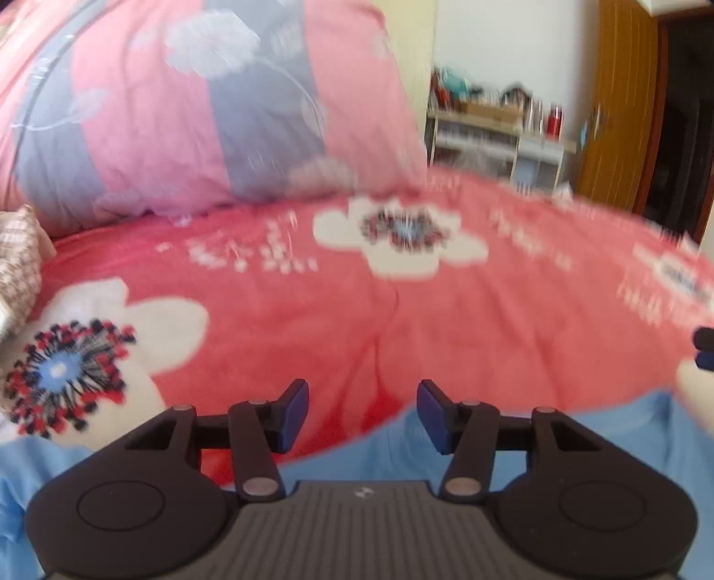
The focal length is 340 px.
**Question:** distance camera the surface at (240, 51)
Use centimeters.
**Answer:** Approx. 31.9 centimeters

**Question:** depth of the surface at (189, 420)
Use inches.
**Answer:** Approx. 3.3 inches

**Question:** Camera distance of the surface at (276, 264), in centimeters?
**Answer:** Approx. 32.0 centimeters

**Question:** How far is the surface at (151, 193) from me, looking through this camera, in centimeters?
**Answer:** Approx. 37.4 centimeters

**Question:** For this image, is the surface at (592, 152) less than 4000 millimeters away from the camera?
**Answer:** Yes

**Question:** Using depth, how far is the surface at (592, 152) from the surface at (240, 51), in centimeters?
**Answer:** Approx. 210.9 centimeters

